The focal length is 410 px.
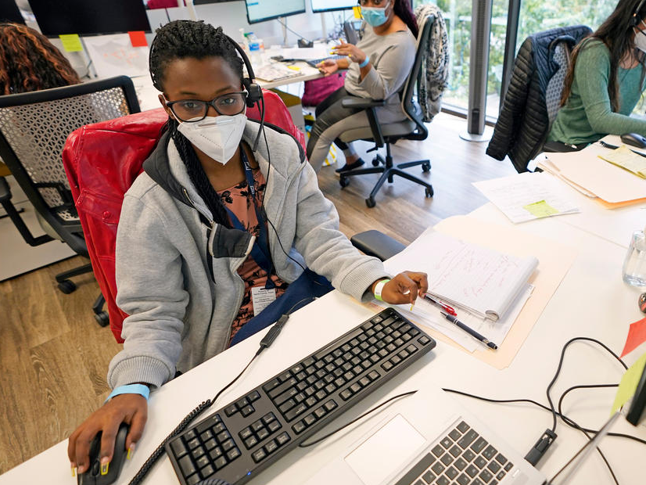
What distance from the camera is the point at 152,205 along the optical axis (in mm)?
869

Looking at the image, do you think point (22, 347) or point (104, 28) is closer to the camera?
point (22, 347)

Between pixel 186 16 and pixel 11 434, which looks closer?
pixel 11 434

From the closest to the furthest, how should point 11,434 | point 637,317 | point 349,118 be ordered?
point 637,317 < point 11,434 < point 349,118

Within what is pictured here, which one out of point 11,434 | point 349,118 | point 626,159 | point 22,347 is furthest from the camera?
point 349,118

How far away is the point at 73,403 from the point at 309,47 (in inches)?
107

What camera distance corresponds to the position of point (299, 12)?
10.5 ft

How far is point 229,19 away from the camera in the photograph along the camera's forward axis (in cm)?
312

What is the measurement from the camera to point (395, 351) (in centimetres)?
71

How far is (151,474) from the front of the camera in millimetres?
599

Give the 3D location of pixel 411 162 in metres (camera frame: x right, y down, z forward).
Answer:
(0.61, -0.54, 2.74)

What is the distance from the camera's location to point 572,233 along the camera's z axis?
982mm

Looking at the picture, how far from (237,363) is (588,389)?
1.93ft

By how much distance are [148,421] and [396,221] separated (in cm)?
192

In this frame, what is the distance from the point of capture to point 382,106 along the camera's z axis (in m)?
2.32

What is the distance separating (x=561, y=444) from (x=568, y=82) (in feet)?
5.20

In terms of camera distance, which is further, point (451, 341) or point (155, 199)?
point (155, 199)

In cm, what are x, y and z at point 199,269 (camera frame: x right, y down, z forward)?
(-28, 6, 96)

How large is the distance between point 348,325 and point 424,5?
84.9 inches

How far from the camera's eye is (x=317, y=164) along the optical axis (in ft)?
8.33

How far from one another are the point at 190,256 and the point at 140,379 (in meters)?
0.29

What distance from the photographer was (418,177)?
2.69 meters

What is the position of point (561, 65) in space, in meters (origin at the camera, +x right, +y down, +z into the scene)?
(1.02, -0.76, 1.68)
